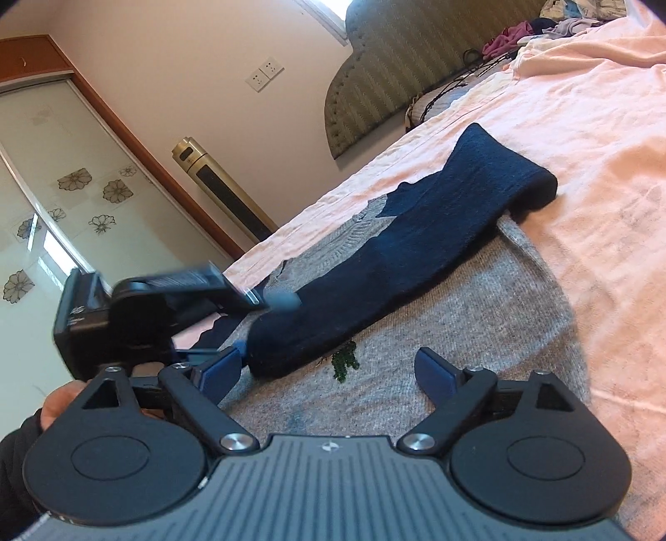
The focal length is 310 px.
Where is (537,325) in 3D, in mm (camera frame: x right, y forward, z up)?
(85, 105, -19)

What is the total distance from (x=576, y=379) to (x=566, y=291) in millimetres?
44

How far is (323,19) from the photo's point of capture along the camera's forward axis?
1009 mm

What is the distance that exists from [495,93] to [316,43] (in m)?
1.068

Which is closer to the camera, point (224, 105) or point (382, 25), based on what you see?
point (382, 25)

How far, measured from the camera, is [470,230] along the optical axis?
16.8 cm

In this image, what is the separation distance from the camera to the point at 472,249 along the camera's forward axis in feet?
0.552

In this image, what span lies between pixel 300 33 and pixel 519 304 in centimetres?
145.5

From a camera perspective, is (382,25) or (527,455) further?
(382,25)

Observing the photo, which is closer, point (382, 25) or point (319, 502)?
point (319, 502)

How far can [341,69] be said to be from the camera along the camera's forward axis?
109.9cm

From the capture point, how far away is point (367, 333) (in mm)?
193

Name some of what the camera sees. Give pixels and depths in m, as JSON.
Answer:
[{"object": "padded headboard", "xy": [396, 62], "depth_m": 1.049}]

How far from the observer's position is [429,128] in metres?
0.482

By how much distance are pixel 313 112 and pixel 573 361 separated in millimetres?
1393

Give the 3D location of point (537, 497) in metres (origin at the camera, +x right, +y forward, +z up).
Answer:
(0.036, 0.034, -0.038)

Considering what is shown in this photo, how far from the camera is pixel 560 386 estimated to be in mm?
66

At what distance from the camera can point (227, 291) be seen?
0.615ft
